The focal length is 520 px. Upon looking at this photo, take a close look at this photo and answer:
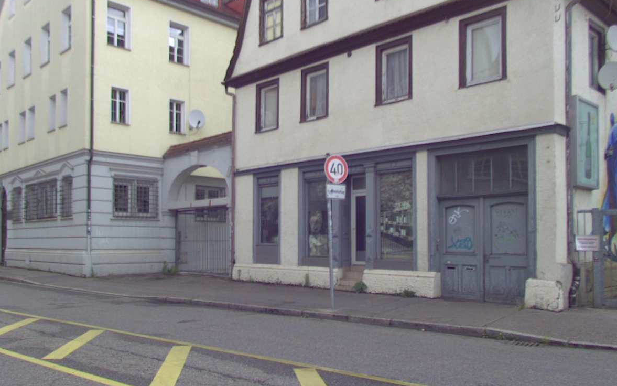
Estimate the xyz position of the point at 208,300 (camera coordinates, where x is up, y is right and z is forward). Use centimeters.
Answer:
(-254, -243, 1238)

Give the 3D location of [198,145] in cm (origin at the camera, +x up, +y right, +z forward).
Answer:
(171, -412, 1930)

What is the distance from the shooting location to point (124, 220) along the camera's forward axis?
19347 mm

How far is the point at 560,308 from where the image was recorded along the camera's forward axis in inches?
414

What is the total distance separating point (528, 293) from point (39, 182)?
1897 cm

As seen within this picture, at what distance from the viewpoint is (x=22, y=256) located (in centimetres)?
2215

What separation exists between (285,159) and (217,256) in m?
8.05

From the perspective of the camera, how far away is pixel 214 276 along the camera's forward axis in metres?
19.4

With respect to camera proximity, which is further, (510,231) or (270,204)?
(270,204)

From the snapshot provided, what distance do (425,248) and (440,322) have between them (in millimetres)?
3575

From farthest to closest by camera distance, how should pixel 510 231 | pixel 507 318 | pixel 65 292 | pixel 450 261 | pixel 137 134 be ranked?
1. pixel 137 134
2. pixel 65 292
3. pixel 450 261
4. pixel 510 231
5. pixel 507 318

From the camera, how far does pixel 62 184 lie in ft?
65.0

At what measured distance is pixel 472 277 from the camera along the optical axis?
482 inches

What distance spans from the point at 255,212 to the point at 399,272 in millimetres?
5578

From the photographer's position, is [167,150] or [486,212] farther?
[167,150]

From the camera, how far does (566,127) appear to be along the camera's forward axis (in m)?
11.3

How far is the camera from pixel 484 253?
39.6 feet

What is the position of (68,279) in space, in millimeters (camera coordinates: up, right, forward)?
(-3017, -8666, 18041)

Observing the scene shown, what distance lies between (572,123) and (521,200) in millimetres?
1771

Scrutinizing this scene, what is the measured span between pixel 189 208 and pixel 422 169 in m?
9.74

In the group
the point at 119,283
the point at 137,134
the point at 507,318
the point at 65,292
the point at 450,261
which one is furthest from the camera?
the point at 137,134

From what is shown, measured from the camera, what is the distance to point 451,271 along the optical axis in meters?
12.6

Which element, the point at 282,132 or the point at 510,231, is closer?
the point at 510,231
